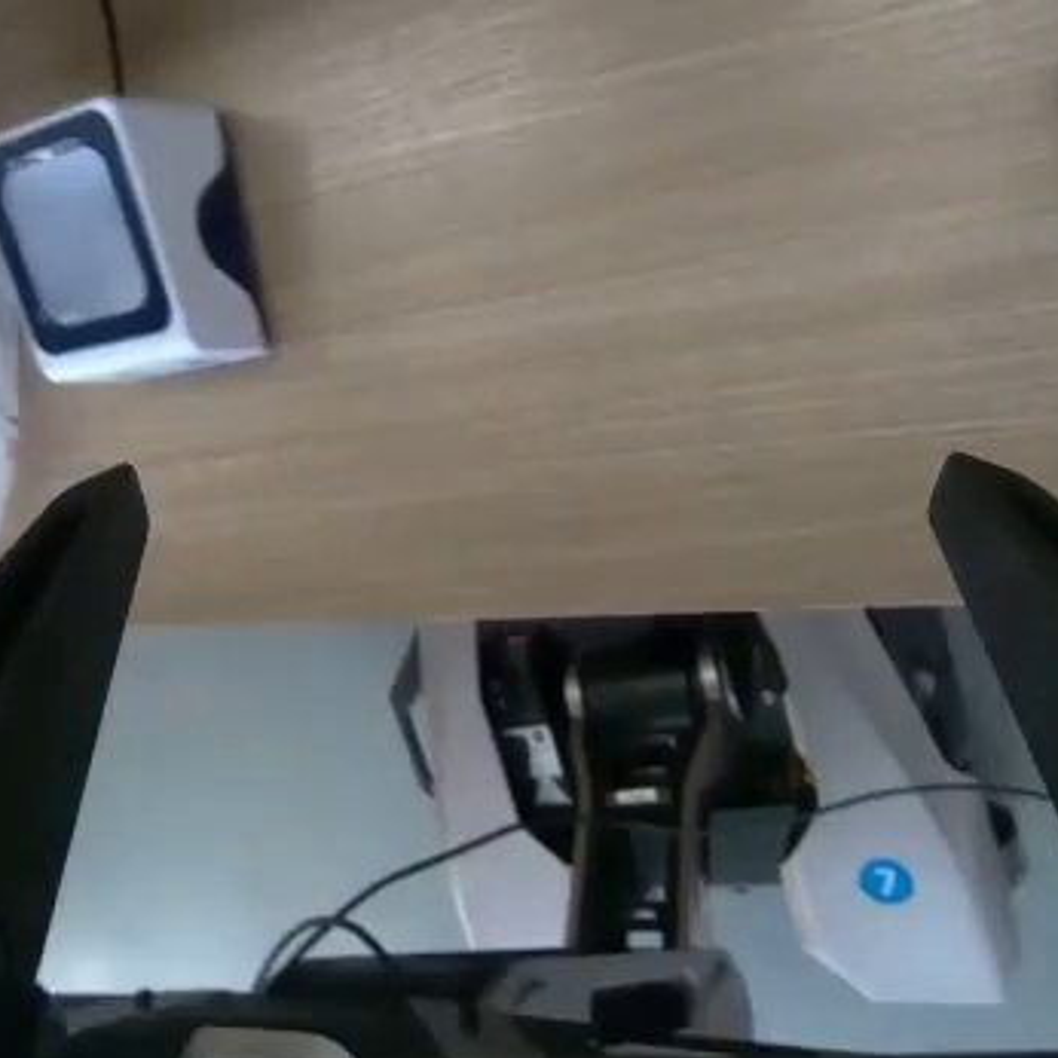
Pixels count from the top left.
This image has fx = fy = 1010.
(1) Does the box seen at [108, 194] measure less than 4 cm from side to side?
Solution: No.
(2) Guess how far the box seen at [108, 194] is from the lens.
Solution: 41.0 cm.
